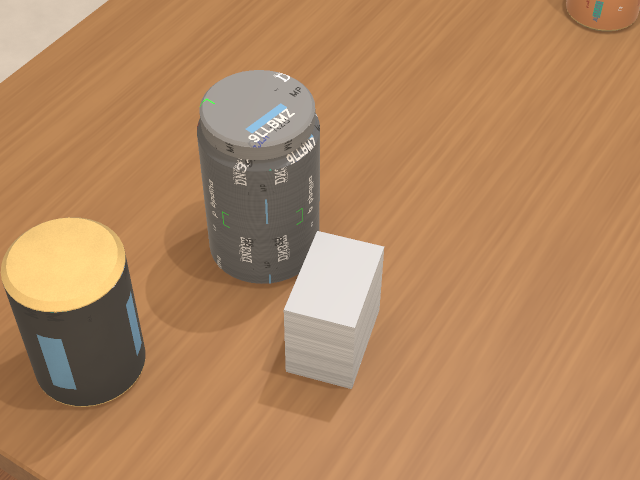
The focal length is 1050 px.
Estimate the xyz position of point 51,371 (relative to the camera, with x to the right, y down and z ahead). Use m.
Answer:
(-0.168, 0.082, 0.656)

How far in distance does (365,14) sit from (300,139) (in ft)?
1.120

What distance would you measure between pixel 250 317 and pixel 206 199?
89 millimetres

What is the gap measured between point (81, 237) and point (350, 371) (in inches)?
7.56

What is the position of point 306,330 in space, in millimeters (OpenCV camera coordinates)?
(-9, 57, 664)

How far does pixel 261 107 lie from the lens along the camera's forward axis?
0.675 meters

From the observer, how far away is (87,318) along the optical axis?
0.618m

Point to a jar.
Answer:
[260,174]

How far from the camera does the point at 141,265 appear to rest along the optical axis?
76.7 centimetres

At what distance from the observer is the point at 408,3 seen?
0.981 metres

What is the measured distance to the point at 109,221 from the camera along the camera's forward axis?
2.611 feet

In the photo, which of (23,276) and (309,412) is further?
(309,412)

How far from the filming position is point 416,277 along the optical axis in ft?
2.496

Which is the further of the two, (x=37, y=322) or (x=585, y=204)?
(x=585, y=204)

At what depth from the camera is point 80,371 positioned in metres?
0.652

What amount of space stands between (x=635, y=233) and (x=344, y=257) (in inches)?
9.73

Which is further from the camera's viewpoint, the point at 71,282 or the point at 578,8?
the point at 578,8

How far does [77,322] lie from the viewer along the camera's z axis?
0.617m
